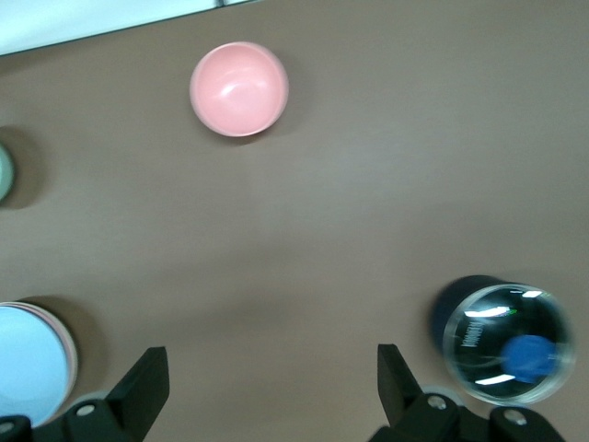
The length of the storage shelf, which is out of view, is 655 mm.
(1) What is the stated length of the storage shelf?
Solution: The stated length of the storage shelf is 655 mm.
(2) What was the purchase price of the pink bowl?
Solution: The photo cannot show this.
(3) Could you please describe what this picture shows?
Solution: The picture shows a plain greyish-brown surface with a pink bowl, a dark cylindrical object with a clear rounded end, partly visible pale blue and green round items, and two black gripper fingers at the lower edge.
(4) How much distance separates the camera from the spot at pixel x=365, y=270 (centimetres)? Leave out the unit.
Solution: 59.1
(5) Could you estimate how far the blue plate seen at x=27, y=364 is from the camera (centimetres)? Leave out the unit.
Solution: 57.2
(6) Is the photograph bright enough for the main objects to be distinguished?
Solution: Yes, the lighting is adequate to distinguish the main objects.
